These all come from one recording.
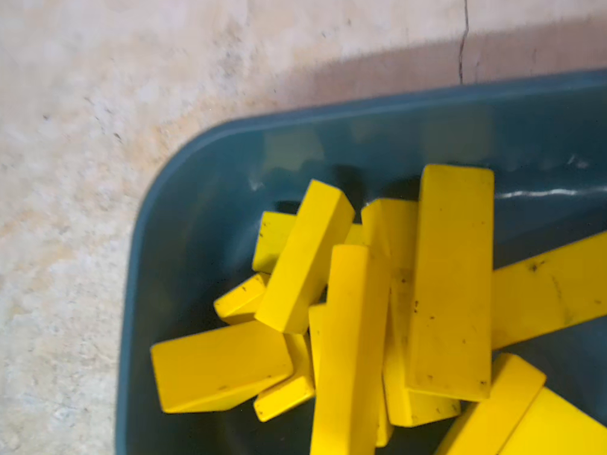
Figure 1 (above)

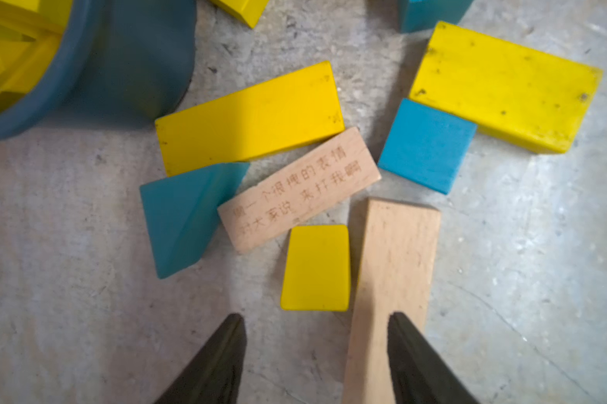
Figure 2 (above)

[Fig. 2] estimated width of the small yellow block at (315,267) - 1.1 inches
